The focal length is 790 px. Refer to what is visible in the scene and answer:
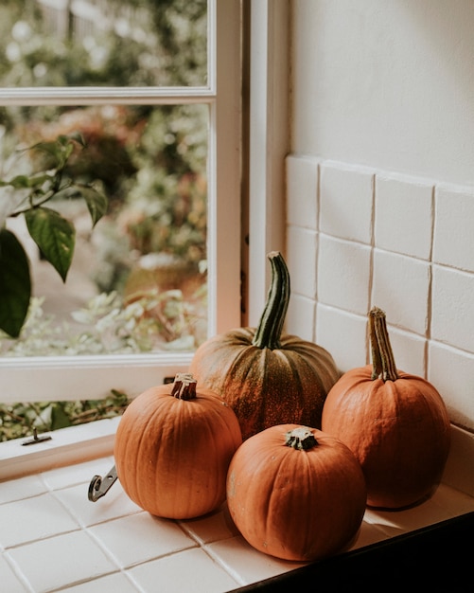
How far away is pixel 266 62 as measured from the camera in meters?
1.34

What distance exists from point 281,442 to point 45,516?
0.36 m

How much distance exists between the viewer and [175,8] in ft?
4.58

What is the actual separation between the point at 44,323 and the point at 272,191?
57 centimetres

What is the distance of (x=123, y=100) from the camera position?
4.49 feet

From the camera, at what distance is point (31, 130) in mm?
1542

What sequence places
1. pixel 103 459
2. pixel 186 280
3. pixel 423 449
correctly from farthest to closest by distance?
pixel 186 280 → pixel 103 459 → pixel 423 449

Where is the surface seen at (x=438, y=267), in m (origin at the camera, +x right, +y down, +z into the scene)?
(0.28, -0.04, 1.11)

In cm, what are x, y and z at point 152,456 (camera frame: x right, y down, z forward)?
(-11, 21, 104)

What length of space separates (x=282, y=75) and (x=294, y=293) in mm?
380

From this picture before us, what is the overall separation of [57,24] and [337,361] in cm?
79

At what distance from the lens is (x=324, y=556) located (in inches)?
38.6

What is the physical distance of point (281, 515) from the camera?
3.13 feet

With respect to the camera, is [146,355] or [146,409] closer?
[146,409]

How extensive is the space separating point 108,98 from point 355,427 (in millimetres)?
713

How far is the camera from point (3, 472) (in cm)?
122

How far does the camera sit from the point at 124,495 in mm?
1157

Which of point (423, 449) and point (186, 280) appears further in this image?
point (186, 280)

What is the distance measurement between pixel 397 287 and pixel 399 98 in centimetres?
28

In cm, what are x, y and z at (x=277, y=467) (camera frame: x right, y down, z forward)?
(5, 21, 97)

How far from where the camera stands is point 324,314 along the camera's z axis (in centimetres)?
134

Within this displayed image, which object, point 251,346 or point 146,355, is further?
point 146,355

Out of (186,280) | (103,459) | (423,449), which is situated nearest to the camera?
(423,449)
